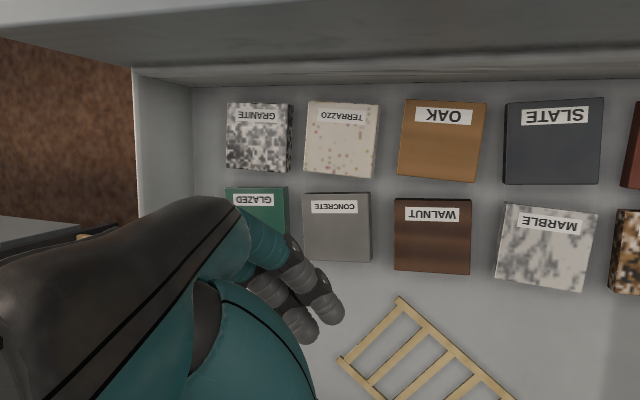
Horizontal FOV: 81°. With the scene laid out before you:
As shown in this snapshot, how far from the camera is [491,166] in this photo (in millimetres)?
344

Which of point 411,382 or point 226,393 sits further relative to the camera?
point 411,382

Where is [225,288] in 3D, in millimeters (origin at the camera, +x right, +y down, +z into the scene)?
(-23, 21, 90)

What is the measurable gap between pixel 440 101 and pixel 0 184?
1710 millimetres

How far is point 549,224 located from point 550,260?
0.104ft

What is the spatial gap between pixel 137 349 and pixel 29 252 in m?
0.032

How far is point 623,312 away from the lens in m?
0.329

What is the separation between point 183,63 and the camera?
1.102ft

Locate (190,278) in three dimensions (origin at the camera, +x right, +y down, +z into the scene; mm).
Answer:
(-29, 18, 84)

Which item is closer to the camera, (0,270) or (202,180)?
(0,270)

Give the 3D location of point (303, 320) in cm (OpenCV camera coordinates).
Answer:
(-0.8, 6.1, 19.0)

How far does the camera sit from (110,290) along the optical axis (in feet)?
0.212

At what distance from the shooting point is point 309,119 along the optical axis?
37.2 centimetres

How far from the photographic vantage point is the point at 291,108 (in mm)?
385

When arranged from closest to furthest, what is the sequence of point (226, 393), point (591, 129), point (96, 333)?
1. point (96, 333)
2. point (226, 393)
3. point (591, 129)

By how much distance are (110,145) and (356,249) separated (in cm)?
115.8

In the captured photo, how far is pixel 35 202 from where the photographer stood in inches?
54.51

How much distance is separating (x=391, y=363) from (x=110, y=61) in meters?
0.399

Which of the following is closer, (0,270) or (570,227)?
(0,270)

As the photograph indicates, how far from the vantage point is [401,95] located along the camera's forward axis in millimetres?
359

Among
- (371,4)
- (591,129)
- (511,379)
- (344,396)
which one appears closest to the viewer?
(371,4)

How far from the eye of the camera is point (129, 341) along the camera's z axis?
0.061m

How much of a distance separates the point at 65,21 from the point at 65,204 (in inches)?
53.41
